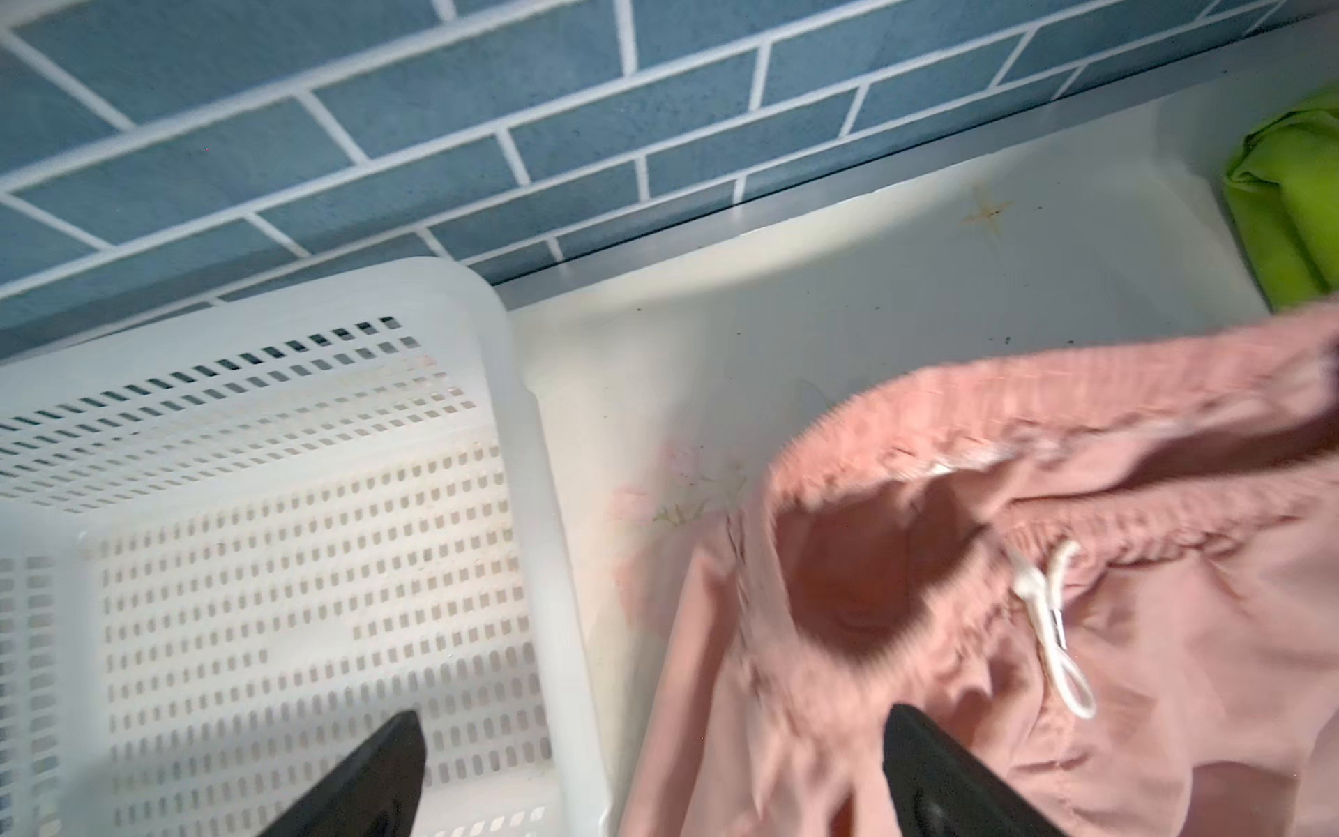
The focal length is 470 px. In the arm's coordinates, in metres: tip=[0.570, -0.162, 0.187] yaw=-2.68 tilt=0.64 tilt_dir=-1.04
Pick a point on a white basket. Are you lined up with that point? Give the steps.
White basket: at (286, 553)
Spot straight below the gripper: (664, 609)
Error right in the image ~ -0.225 m
Error up in the image ~ 0.032 m
Image right, in the arm's axes = (cos(yaw), sin(yaw)) = (cos(-2.68), sin(-2.68)) = (-0.895, -0.445)
Image up, in the arm's axes = (-sin(yaw), cos(yaw)) = (0.445, -0.895)
Move = error right * image right + error up * image up = -0.225 * (-0.895, -0.445) + 0.032 * (0.445, -0.895) = (0.216, 0.071) m
Goal = tip + move = (0.570, -0.162) + (0.216, 0.071) = (0.786, -0.091) m
Length of the move = sqrt(0.216**2 + 0.071**2) = 0.227 m
Lined up (within 0.02 m)? 0.227 >= 0.02, so no
